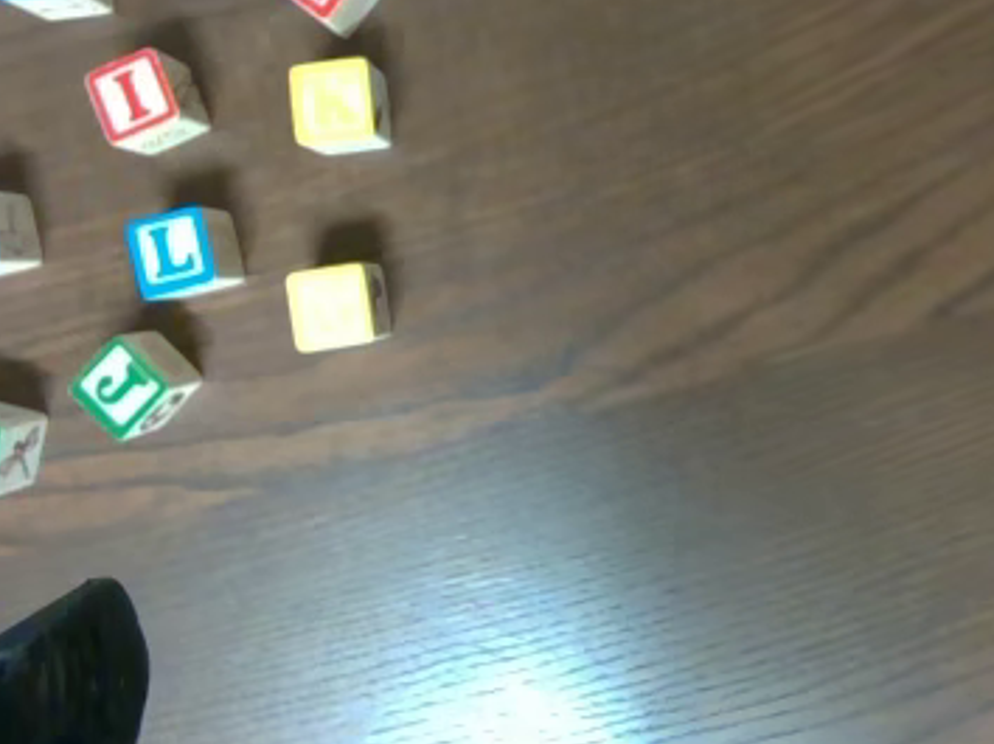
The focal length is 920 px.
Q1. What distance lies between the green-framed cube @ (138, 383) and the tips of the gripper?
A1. About 30.7 cm.

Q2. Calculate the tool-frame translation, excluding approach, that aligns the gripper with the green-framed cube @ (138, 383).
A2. Left: 17.0 cm, then down: 10.6 cm.

